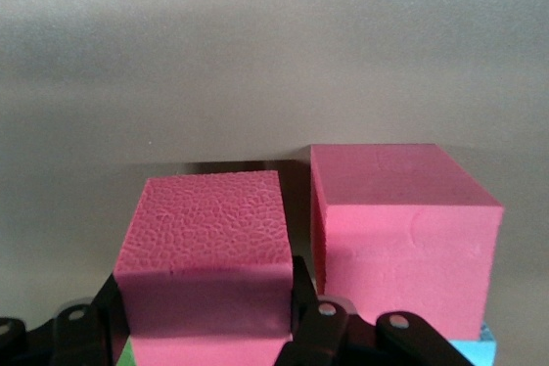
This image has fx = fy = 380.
1. depth of the sky blue block at (480, 351)
I need it in cm. No need to be exact.
15
2. lateral/vertical alignment correction for the sky blue block at (480, 351)
I need it in cm. No need to be exact. Use signs: + is right and up.
+11, -2
3. The gripper should point straight at the pink block at (204, 267). How far must it move in each in-plane direction (cm)? No need to be exact. Use signs: + is right and up.
+0, +2
